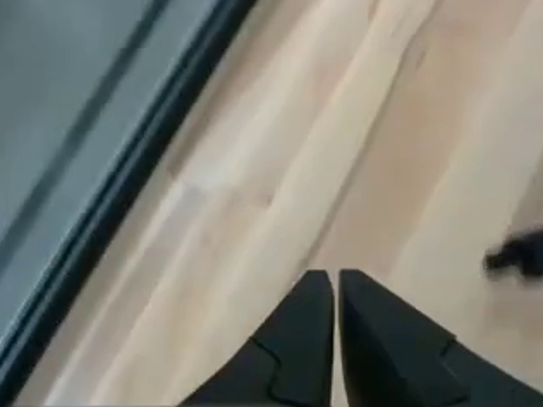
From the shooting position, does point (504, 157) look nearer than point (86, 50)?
Yes

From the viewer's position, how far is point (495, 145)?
0.305 metres

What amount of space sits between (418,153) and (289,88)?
10.4cm

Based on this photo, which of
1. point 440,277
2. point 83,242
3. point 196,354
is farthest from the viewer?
point 83,242

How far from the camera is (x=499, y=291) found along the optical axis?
27.6 centimetres

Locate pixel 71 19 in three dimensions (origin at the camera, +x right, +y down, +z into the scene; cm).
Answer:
(-72.6, -66.8, 202.1)

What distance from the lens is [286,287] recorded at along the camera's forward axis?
325mm

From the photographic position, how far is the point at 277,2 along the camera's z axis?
409mm

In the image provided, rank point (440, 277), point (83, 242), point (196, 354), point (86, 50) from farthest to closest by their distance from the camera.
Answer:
point (86, 50) → point (83, 242) → point (196, 354) → point (440, 277)

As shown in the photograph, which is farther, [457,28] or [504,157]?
[457,28]

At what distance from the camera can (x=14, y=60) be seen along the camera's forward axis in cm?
207.7

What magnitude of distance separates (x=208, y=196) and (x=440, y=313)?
0.548ft

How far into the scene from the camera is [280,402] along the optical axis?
59 mm

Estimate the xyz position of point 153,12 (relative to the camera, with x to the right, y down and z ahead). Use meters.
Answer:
(-0.391, -0.634, 1.848)

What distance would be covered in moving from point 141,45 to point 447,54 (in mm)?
1627

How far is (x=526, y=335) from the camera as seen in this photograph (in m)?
0.264

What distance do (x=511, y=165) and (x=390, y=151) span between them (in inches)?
2.66

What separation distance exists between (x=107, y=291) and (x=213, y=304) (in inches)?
3.31

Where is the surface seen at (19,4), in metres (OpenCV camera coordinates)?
(-0.992, -0.786, 2.194)

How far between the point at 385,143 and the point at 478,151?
0.054m

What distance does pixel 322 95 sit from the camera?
0.364 meters

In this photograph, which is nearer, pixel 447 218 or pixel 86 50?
pixel 447 218

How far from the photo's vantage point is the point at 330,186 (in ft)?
1.107
